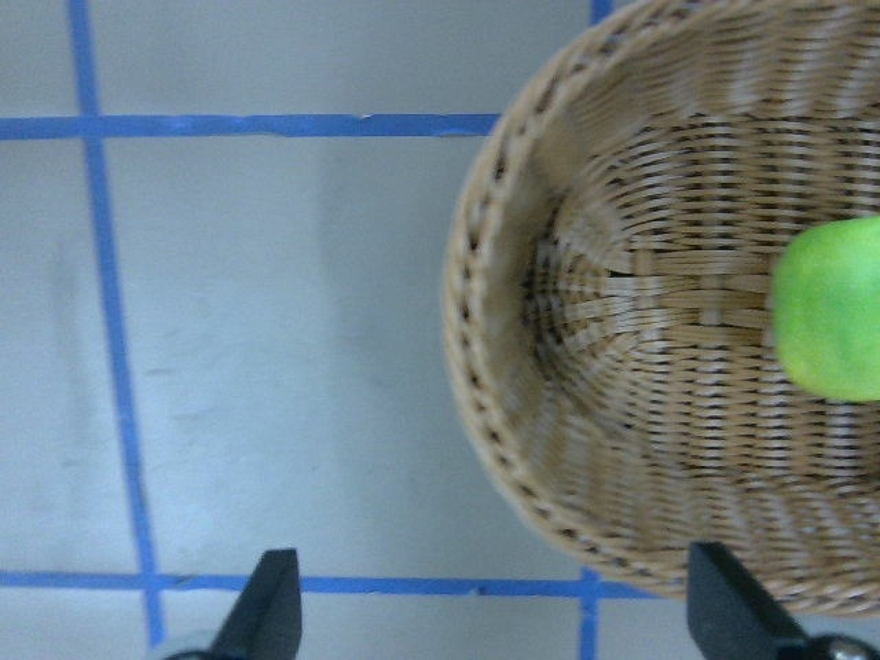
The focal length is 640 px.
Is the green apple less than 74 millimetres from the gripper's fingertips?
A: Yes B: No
B: No
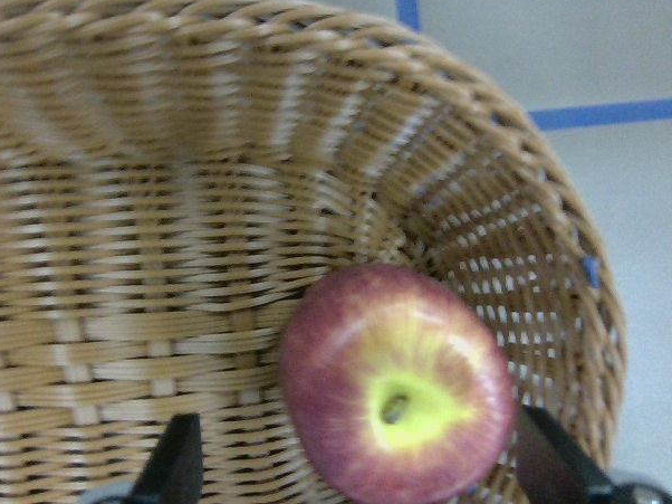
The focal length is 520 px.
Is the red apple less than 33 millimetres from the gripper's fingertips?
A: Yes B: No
A: Yes
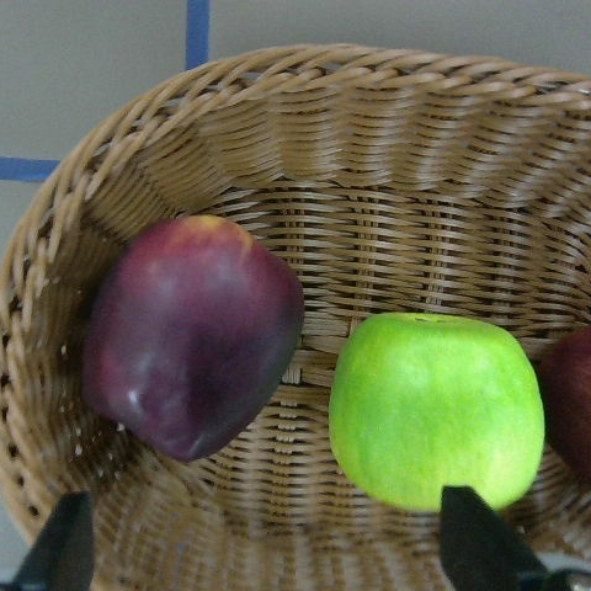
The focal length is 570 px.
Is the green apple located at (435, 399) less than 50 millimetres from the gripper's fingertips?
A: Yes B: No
B: No
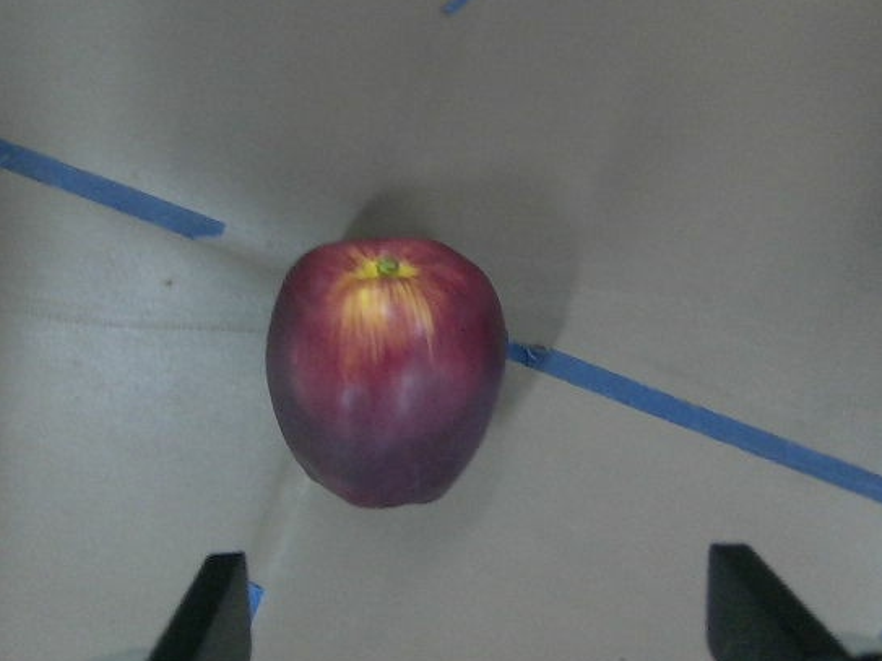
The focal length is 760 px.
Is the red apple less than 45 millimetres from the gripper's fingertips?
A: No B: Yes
A: No
